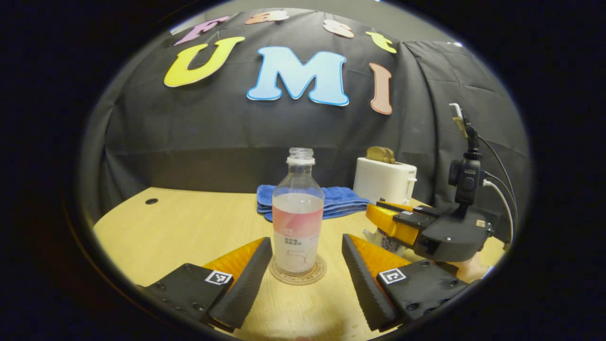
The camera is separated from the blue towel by 431 mm.
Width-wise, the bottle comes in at 54 mm.
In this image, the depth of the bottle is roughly 148 mm.
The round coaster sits 179 mm from the camera.
